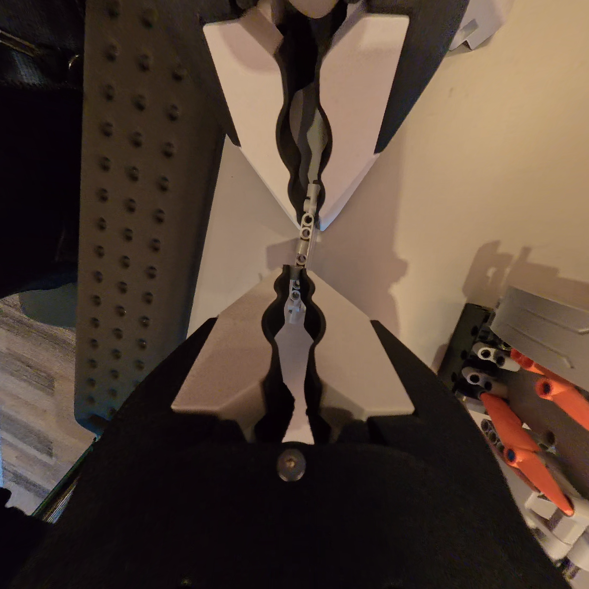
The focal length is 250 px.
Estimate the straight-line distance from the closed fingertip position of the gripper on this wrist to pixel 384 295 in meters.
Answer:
0.07

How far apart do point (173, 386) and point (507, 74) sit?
0.695 ft

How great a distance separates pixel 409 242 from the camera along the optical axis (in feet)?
0.53

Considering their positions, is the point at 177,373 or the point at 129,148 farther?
the point at 129,148

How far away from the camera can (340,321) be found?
93 mm

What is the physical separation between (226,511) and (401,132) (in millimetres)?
185

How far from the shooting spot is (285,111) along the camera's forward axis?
0.320 feet

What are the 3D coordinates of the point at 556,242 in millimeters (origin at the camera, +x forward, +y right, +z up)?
(143, 151, 30)

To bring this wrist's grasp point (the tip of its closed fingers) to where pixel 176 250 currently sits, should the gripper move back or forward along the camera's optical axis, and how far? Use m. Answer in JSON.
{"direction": "forward", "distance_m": 0.030}

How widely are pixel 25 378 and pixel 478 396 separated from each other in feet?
6.86

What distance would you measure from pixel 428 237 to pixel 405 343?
0.07 meters

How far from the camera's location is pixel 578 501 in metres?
0.08

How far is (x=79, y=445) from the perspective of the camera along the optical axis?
4.726 feet

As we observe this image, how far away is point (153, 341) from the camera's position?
0.20m

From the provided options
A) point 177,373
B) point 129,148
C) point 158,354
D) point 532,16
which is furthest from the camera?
point 158,354

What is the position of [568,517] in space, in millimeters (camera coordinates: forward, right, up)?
(82, 91, -74)

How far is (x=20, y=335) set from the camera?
4.317ft

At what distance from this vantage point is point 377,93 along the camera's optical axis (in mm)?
86

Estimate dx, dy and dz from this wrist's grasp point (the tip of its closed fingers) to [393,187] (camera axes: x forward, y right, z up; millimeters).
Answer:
(2, 62, 52)

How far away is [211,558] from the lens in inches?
1.51

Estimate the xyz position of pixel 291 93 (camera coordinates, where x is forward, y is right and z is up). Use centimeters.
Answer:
(9.5, -0.1, 7.7)

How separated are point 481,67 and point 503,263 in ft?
0.35

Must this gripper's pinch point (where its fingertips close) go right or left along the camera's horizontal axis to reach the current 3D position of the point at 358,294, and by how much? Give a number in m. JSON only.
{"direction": "right", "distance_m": 0.045}

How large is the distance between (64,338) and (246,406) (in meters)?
1.66

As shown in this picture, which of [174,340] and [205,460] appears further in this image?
[174,340]

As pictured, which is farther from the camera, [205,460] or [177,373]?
[177,373]

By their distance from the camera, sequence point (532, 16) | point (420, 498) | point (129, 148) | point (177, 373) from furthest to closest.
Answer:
point (129, 148)
point (532, 16)
point (177, 373)
point (420, 498)
